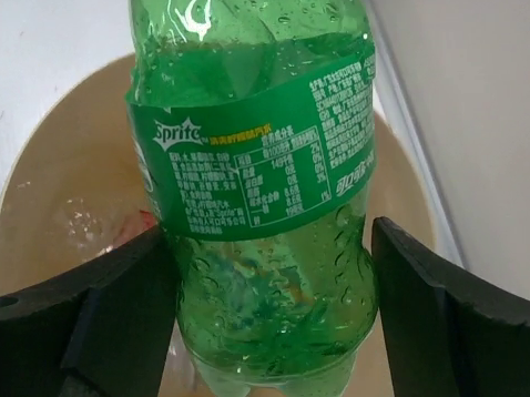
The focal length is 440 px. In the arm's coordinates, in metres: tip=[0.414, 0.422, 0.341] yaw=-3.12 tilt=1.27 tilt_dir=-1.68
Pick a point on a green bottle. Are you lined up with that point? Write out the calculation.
Green bottle: pixel (250, 95)
Spot straight below the gripper: (278, 225)
Gap right in the picture: about -0.027 m
Gap up in the picture: about 0.015 m
Picture right, in the arm's axes = (cos(yaw), sin(yaw)) = (cos(-3.12), sin(-3.12)) = (-1.000, -0.022)
Picture up, in the arm's axes = (-sin(yaw), cos(yaw)) = (0.022, -1.000)
Move = gap right * picture right + gap up * picture up = -0.027 * (-1.000, -0.022) + 0.015 * (0.022, -1.000) = (0.027, -0.014) m
New position = tip + move = (0.414, 0.422) + (0.027, -0.014) = (0.441, 0.408) m
Distance to move = sqrt(0.027^2 + (-0.014)^2) = 0.030 m
Lined up (within 0.02 m)? 0.030 >= 0.02, so no
